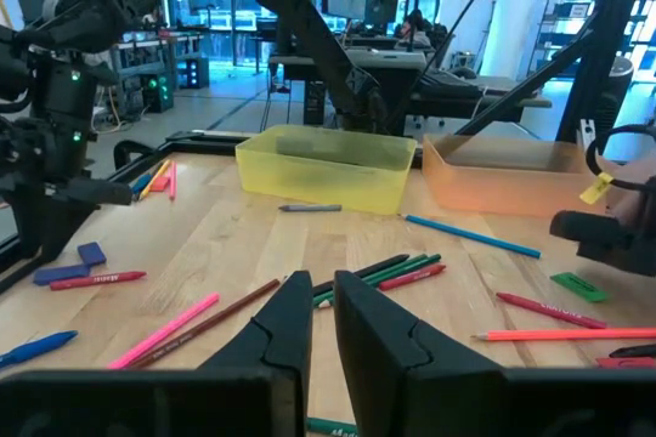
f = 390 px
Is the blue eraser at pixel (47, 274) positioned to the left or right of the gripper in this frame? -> Left
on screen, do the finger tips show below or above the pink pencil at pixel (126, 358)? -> Above
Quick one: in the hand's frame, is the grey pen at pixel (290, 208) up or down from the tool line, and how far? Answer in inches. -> 4.4 inches down
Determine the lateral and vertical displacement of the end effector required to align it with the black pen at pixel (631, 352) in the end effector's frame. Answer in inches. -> 10.5 inches right, 5.9 inches down
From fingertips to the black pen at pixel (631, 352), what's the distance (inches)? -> 13.7 inches
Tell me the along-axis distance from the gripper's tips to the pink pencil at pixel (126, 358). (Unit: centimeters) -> 14.7 centimeters
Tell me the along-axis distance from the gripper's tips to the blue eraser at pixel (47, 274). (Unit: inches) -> 9.9 inches
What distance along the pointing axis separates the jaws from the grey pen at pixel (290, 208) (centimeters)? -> 42.6 centimeters
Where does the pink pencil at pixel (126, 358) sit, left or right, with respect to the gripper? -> Left
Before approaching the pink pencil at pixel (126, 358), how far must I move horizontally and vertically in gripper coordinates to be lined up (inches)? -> 5.2 inches left, 5.6 inches down
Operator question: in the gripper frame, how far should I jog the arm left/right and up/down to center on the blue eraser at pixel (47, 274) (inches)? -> 9.8 inches left, 5.0 inches down
